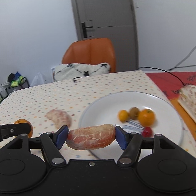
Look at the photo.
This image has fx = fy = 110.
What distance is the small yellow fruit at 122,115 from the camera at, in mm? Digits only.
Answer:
250
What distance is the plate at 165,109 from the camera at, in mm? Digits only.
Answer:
232
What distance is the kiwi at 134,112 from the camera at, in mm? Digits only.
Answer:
247
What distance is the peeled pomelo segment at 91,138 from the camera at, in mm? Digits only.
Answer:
119
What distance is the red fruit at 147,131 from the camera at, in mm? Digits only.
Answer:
197
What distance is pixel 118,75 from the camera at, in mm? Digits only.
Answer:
517
